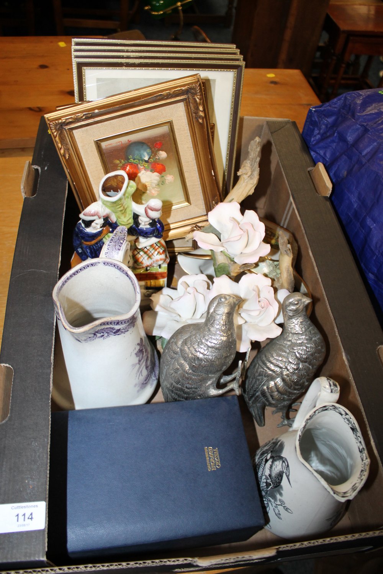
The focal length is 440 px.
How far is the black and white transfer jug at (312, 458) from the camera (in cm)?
59.9
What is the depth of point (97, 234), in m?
0.750
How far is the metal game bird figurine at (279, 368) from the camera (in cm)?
66.6
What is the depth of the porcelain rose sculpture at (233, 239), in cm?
69.1
